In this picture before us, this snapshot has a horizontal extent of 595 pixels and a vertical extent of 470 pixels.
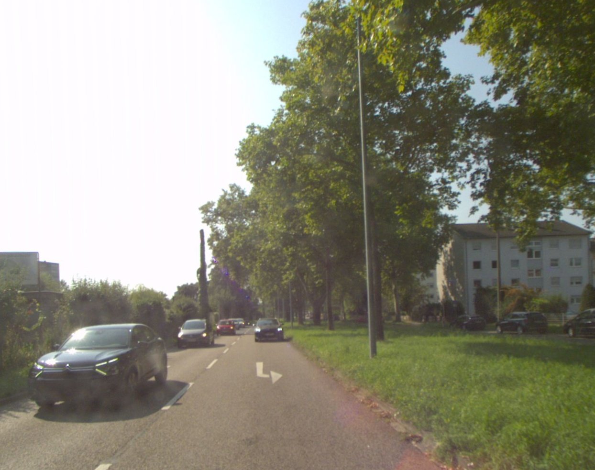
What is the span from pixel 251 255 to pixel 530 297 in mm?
32505

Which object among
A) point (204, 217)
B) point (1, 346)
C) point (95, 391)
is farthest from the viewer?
point (204, 217)

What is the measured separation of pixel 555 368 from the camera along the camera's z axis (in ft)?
29.8

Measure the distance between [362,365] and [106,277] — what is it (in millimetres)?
12184

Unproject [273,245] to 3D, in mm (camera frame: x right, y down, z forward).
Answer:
(-1595, 704, 26843)

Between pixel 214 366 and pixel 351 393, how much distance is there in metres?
7.08

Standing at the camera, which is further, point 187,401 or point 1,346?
point 1,346

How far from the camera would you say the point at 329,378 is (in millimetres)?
10590

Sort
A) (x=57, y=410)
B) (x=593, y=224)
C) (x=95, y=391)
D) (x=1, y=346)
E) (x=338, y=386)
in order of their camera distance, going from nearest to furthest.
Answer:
(x=95, y=391) < (x=57, y=410) < (x=338, y=386) < (x=1, y=346) < (x=593, y=224)

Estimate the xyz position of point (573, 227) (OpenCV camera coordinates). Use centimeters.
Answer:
(4045, -48, 6931)

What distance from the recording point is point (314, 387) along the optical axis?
9248mm

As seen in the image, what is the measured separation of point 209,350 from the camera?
21.0 m

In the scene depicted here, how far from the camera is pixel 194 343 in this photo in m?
22.8

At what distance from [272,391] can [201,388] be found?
1.87 meters

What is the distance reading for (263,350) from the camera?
19956 millimetres

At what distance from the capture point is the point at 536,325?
1217 inches

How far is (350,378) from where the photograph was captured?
29.8 ft

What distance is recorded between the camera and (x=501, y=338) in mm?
18002

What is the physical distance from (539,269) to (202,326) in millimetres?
60562

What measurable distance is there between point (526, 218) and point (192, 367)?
2674cm

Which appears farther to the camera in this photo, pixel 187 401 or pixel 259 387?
pixel 259 387

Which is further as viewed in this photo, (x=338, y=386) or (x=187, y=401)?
(x=338, y=386)

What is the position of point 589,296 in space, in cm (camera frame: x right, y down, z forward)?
(2436, 539, 3841)
